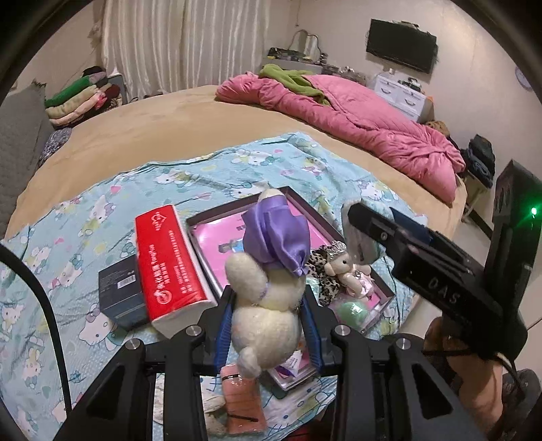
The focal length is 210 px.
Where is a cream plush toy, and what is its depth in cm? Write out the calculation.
Location: (266, 276)
Endpoints: (228, 279), (304, 288)
Apparent span = √((304 - 228)² + (288 - 279)²) = 77 px
Physical span ≈ 4.0 cm
Distance = focal length × physical span / apparent span = 210 × 4.0 / 77 = 10.9 cm
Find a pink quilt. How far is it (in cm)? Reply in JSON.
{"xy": [358, 117], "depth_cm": 71.6}
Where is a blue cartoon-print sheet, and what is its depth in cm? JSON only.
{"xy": [95, 230], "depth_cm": 34.9}
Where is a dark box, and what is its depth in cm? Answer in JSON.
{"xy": [123, 304], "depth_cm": 21.1}
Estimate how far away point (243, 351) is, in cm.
8.6
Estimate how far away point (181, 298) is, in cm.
20.1
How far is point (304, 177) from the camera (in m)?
0.503
